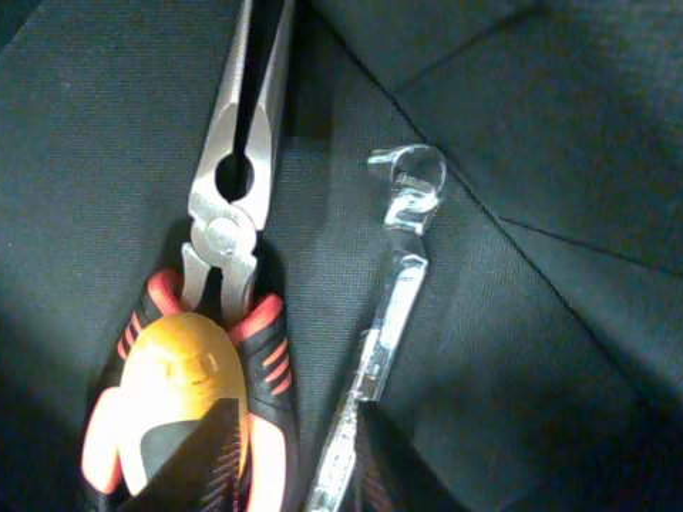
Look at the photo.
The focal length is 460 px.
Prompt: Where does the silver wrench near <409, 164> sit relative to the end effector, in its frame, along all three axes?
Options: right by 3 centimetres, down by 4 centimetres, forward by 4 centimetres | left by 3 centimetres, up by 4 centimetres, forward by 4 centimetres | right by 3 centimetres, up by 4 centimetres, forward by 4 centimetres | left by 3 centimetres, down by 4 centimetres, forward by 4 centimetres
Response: right by 3 centimetres, up by 4 centimetres, forward by 4 centimetres

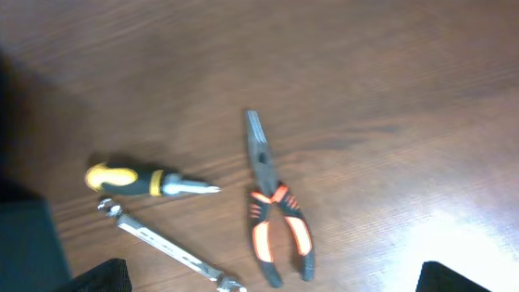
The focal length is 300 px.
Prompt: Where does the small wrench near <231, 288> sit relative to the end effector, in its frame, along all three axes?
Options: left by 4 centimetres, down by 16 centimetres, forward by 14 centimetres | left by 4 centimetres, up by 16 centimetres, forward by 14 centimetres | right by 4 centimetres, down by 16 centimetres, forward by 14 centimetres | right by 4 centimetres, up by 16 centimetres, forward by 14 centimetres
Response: left by 4 centimetres, down by 16 centimetres, forward by 14 centimetres

